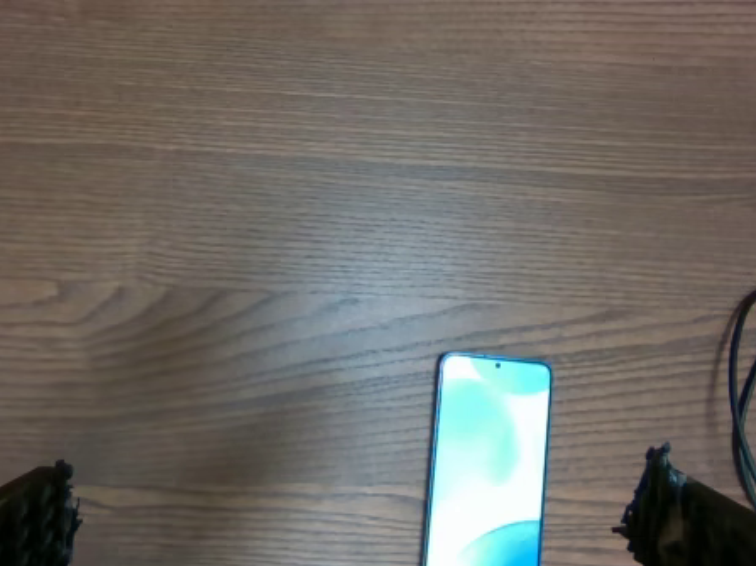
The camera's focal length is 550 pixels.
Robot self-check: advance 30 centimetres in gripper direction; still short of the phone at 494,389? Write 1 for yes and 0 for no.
0
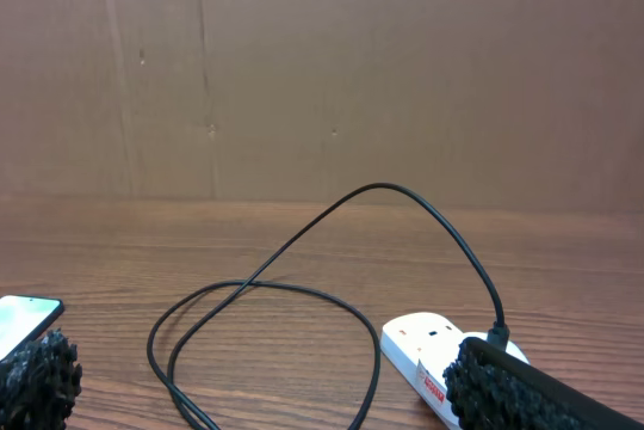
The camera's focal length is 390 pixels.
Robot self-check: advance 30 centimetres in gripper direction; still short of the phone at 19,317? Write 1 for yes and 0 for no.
0
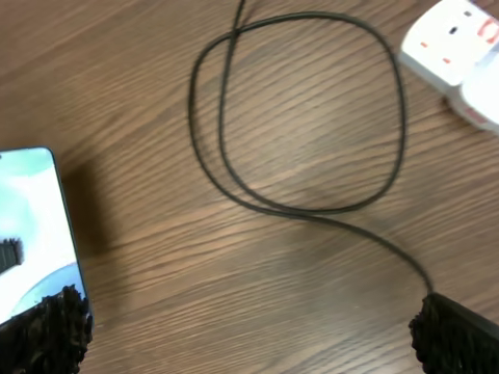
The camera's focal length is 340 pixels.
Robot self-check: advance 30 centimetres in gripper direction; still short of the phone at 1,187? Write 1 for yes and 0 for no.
0
